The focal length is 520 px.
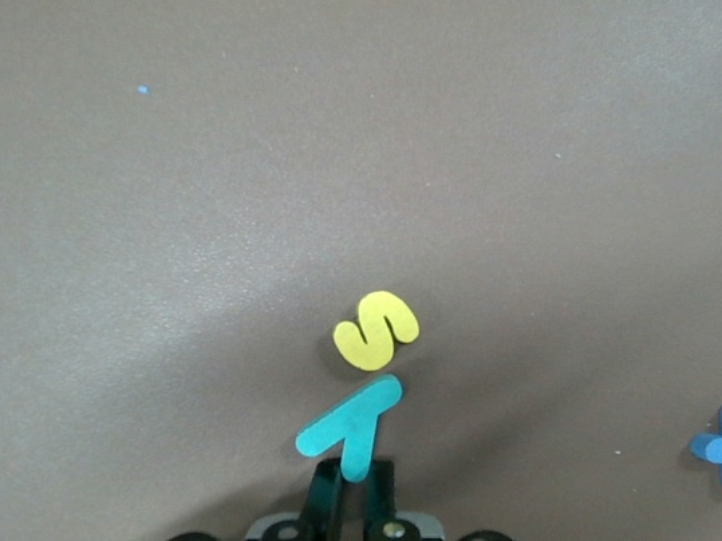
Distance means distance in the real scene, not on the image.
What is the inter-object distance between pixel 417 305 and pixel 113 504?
107 millimetres

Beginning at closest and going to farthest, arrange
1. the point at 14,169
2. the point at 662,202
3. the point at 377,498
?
the point at 377,498 < the point at 14,169 < the point at 662,202

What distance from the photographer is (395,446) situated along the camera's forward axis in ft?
0.524

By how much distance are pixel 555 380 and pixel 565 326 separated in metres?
0.019

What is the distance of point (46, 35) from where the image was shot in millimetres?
163

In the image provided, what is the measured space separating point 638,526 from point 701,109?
0.149 metres

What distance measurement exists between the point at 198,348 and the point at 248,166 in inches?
2.28

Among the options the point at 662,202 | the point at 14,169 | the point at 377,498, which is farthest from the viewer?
the point at 662,202

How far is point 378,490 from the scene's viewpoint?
13.8 cm

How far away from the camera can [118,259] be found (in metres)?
0.158

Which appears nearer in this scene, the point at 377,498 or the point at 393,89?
the point at 377,498

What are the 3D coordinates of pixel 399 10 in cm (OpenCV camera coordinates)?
(1.3, -8.7, 17.5)

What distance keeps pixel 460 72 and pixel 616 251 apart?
81mm

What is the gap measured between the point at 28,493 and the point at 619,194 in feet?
0.680

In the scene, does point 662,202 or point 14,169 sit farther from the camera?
point 662,202

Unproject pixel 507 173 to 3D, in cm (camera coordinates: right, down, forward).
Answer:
(4.9, -3.2, 17.3)

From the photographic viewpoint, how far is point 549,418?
16.6 cm

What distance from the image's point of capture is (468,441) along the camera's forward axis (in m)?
0.162

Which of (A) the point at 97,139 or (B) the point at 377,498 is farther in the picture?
(A) the point at 97,139

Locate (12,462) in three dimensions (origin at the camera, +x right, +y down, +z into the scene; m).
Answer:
(-0.099, 0.055, 0.149)

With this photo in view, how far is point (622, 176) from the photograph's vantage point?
0.178 meters

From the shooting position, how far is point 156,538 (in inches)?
5.92

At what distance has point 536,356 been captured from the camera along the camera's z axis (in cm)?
16.8
